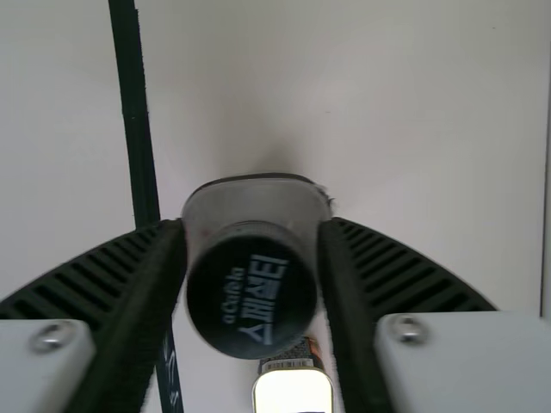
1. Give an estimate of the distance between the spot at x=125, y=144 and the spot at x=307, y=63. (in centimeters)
~14.8 centimeters.
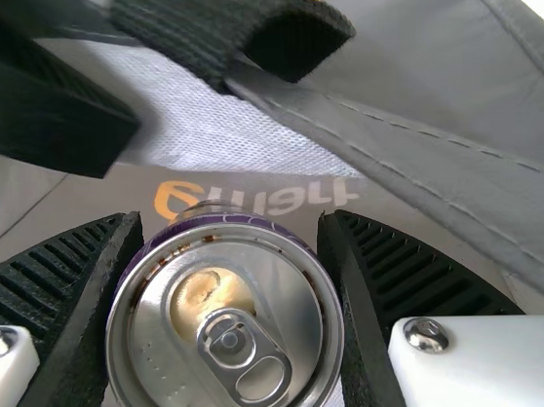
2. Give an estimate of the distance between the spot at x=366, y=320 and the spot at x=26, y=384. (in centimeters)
~6.1 centimeters.
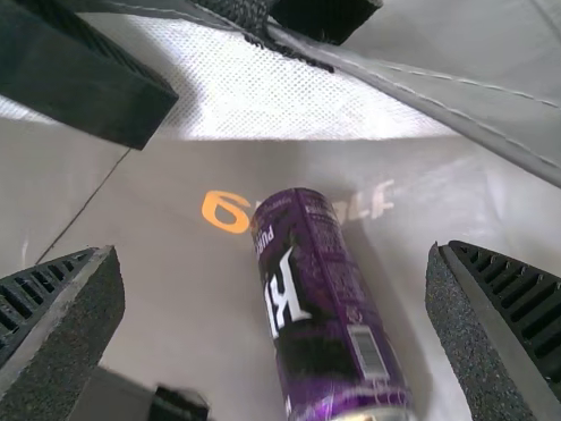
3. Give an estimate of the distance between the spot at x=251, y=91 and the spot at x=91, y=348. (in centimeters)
~8.8 centimeters.
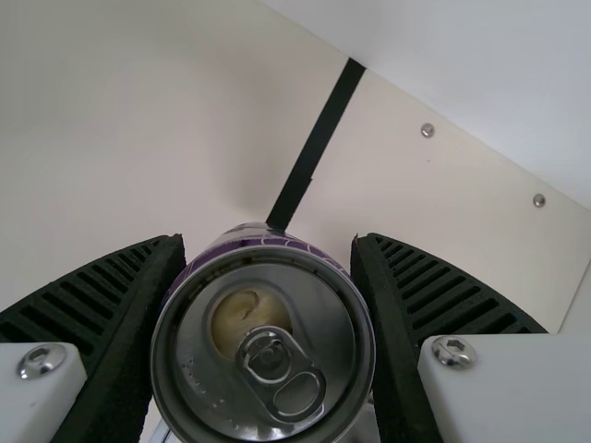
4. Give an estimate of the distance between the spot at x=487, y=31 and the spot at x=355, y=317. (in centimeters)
~22.6 centimeters.
